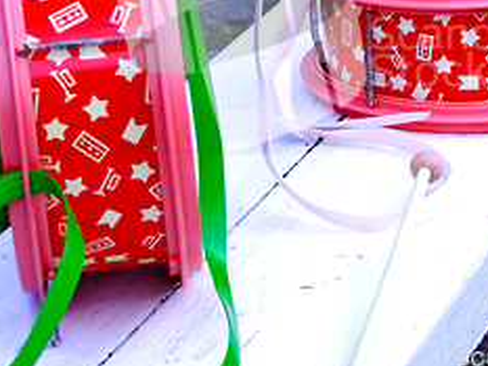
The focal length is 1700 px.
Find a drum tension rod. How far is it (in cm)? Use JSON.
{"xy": [82, 42], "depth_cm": 82.2}
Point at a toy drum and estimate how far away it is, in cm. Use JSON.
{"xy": [91, 78], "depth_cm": 82.1}
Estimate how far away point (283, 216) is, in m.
0.934
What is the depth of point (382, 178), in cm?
95.5
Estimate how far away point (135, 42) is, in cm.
82.3
